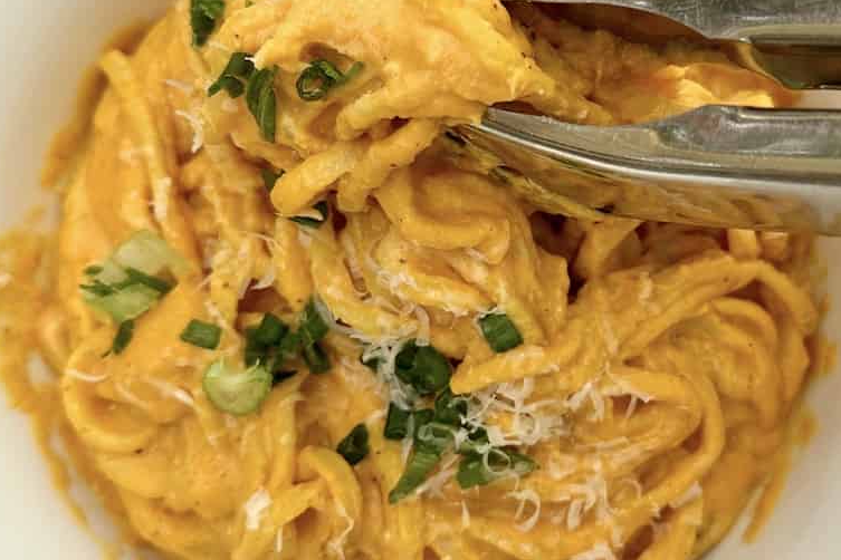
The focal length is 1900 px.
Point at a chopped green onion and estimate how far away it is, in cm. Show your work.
Pixel: (133, 278)
Opposite edges: (91, 308), (174, 249)
Span in pixels = sqrt((174 - 91)^2 + (308 - 249)^2) = 102 px
Physical span ≈ 1.8 cm
Distance from the camera = focal length * physical span / span in pixels = 1900 * 1.8 / 102 = 33.5 cm
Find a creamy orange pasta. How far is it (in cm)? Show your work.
Pixel: (395, 302)
Opposite edges: (88, 110), (746, 503)
Span in pixels = sqrt((746 - 88)^2 + (503 - 110)^2) = 766 px
Physical span ≈ 13.8 cm
Distance from the camera = focal length * physical span / span in pixels = 1900 * 13.8 / 766 = 34.2 cm
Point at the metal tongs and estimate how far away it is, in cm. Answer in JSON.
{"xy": [827, 141], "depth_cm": 27.5}
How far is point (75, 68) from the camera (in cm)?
35.3
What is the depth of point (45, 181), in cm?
35.6
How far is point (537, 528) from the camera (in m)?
0.34
